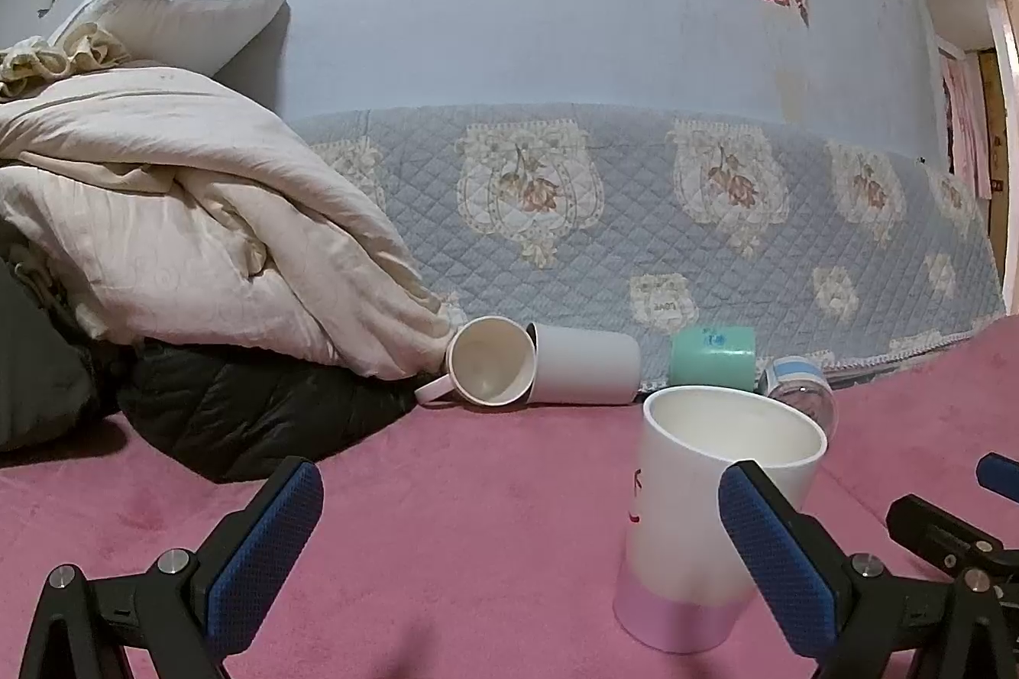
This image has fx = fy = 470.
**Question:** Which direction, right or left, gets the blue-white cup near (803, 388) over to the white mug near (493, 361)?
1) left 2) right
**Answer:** 1

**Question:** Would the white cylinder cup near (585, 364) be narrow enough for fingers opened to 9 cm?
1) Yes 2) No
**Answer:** 1

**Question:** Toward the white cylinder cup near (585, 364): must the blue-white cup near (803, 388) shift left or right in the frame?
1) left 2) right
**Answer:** 1

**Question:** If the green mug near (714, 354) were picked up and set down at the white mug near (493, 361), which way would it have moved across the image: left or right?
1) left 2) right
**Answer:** 1

